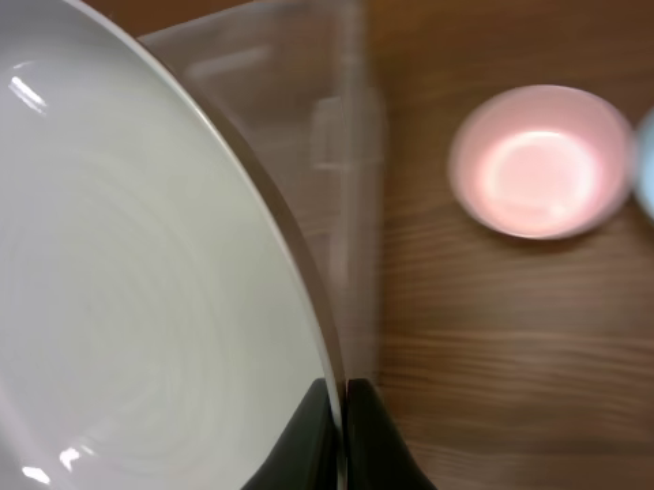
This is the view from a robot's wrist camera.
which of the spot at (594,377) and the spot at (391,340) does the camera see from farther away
the spot at (391,340)
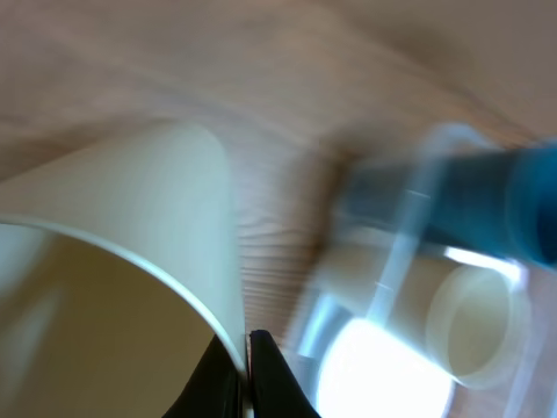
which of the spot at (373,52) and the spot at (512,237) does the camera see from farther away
the spot at (373,52)
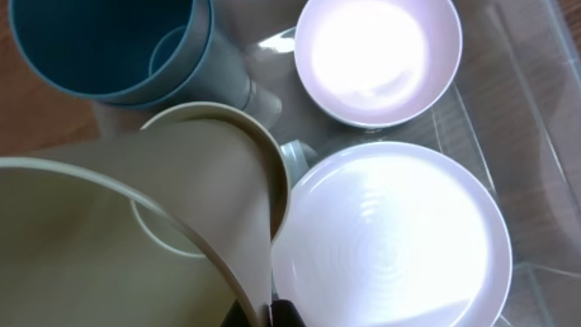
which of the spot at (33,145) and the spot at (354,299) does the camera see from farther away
the spot at (33,145)
